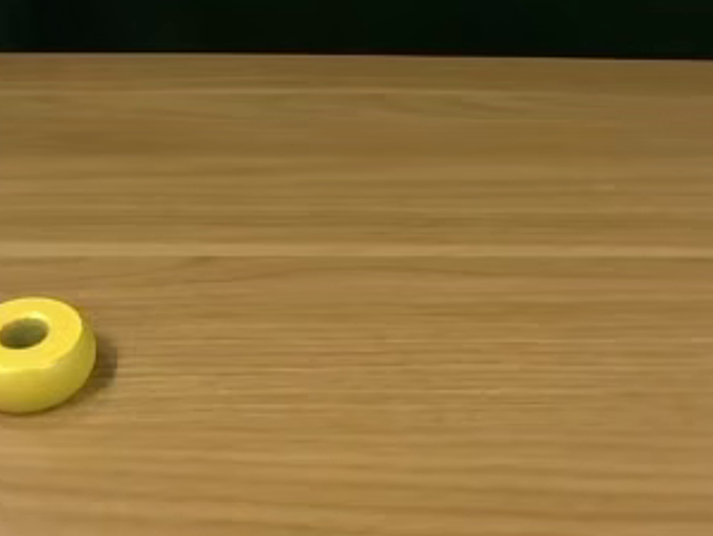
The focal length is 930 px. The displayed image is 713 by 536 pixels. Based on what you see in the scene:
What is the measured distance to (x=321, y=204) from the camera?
0.452 m

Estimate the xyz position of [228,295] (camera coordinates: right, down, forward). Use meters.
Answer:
(-0.054, 0.012, 0.385)

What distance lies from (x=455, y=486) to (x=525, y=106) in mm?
309

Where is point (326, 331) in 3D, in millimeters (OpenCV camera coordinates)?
(-12, 25, 369)

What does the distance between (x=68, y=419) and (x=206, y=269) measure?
0.105 m

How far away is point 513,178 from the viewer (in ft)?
1.579

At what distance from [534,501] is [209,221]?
20.8 cm

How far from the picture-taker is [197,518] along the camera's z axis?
0.286m

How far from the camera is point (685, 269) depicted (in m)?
0.419

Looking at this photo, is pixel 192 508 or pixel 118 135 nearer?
pixel 192 508

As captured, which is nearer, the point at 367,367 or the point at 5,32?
the point at 367,367

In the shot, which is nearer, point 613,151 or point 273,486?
point 273,486

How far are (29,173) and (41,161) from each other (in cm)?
1.3

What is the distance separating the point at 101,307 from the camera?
1.227ft

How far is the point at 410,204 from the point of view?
455 mm

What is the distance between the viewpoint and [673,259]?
424 mm

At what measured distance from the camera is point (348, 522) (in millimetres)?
288

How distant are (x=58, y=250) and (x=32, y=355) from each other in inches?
4.05

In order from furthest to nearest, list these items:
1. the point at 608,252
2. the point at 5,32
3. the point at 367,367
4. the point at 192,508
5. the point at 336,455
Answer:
the point at 5,32 > the point at 608,252 > the point at 367,367 > the point at 336,455 > the point at 192,508

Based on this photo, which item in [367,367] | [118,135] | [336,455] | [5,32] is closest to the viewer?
[336,455]

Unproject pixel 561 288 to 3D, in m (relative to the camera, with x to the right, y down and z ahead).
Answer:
(0.086, 0.009, 0.402)

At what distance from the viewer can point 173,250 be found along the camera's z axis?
41.3 cm

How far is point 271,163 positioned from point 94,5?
0.981 ft
